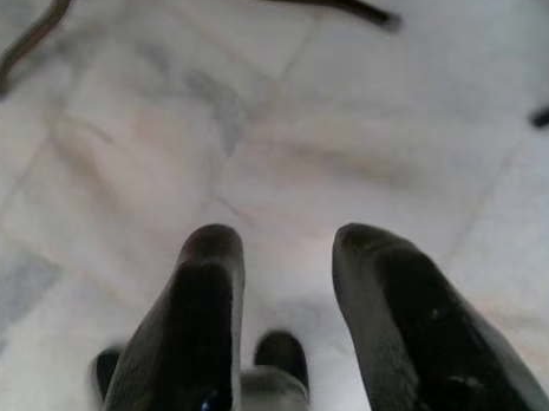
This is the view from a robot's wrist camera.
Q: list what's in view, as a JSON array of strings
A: ["two dark gripper fingers", "pale tiled floor", "dark rounded tips at the bottom, possibly shoes", "brownish bent bar at top left", "dark bar at the top", "small dark object at the right edge"]
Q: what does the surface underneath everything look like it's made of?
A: marble or similar stone
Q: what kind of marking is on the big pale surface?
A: soft grey and tan veins
Q: Quick one: depth of the floor located at [357, 130]?
A: 66 centimetres
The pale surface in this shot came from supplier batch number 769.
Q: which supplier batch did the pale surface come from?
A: It came from supplier batch number 769.
